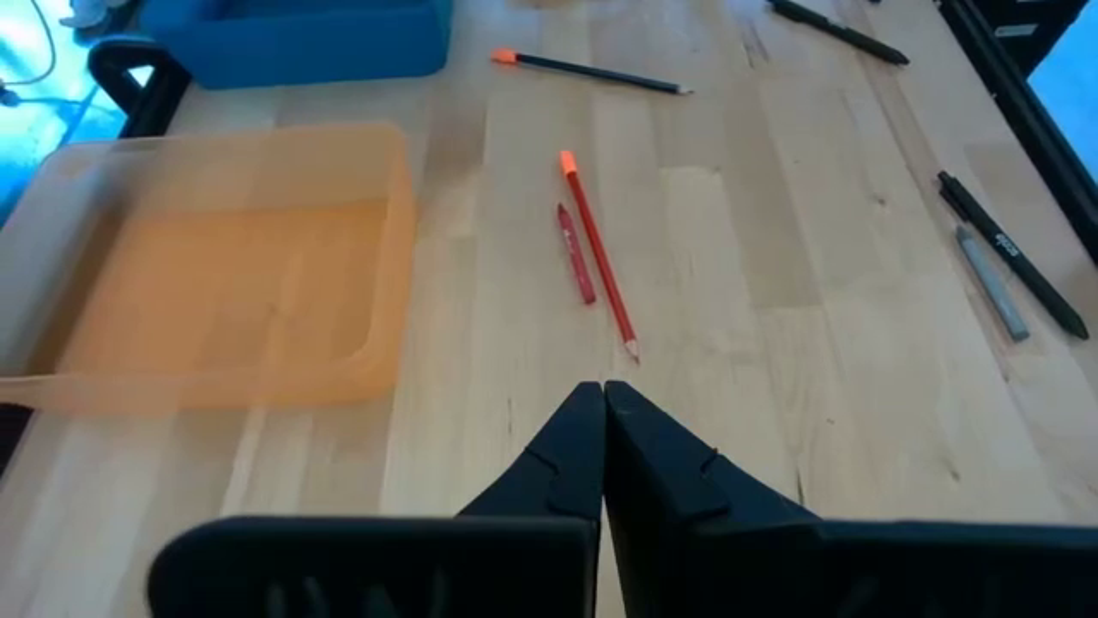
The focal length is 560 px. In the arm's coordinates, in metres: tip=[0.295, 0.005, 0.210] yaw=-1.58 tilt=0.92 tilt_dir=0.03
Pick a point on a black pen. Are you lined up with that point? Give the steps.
Black pen: pixel (970, 212)
Going straight down, the gripper lands at: (596, 576)
Offset right in the image: about 0.277 m
Offset up in the image: about 0.232 m
Image right, in the arm's axes = (cos(yaw), sin(yaw)) = (cos(-1.58), sin(-1.58)) = (-0.009, -1.000)
Image up, in the arm's axes = (-sin(yaw), cos(yaw)) = (1.000, -0.009)
Move = offset right * image right + offset up * image up = 0.277 * (-0.009, -1.000) + 0.232 * (1.000, -0.009) = (0.230, -0.279) m
New position = tip + move = (0.295, 0.005) + (0.230, -0.279) = (0.525, -0.274) m
Distance to move = sqrt(0.230^2 + (-0.279)^2) = 0.362 m
Lined up (within 0.02 m)? 0.362 >= 0.02, so no
